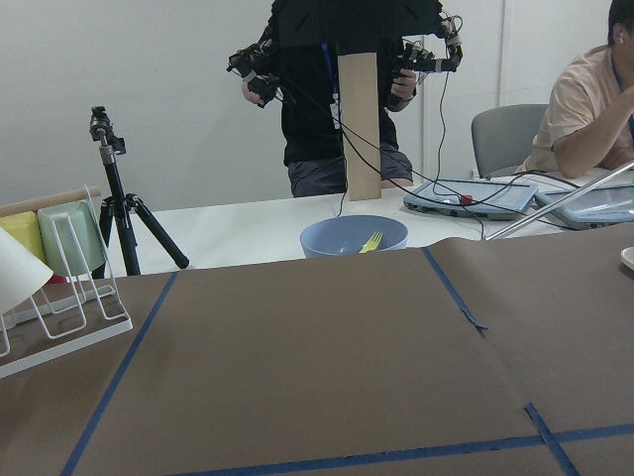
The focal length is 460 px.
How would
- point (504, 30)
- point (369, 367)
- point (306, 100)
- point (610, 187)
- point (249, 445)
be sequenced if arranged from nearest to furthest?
point (249, 445) → point (369, 367) → point (610, 187) → point (306, 100) → point (504, 30)

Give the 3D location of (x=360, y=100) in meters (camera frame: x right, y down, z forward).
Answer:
(0.114, -0.373, 1.229)

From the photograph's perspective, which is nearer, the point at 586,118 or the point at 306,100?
the point at 586,118

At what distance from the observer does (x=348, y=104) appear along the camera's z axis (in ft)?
4.046

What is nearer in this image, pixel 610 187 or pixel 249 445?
pixel 249 445

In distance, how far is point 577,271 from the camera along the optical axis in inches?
24.57

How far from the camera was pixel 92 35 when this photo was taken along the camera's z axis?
7.453 ft

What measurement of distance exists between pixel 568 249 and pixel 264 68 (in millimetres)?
1104

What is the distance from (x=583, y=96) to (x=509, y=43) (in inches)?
50.40

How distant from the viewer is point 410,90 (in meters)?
1.445

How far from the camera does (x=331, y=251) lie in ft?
2.916

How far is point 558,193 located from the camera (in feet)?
3.784

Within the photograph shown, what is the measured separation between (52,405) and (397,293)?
412 mm

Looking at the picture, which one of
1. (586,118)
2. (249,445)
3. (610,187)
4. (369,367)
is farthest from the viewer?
(586,118)

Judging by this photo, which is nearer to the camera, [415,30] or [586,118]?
[415,30]

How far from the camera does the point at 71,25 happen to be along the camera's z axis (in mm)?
2248

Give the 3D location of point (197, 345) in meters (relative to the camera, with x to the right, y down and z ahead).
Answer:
(-0.140, 0.123, 0.539)

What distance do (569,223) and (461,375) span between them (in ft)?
2.283

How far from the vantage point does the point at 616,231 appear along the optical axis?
28.63 inches

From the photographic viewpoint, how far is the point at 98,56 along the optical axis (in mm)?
2308

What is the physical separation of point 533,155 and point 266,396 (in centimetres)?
133.0

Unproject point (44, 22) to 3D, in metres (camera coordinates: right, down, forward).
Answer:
(-1.333, -1.065, 2.233)

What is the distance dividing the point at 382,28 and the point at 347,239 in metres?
0.601
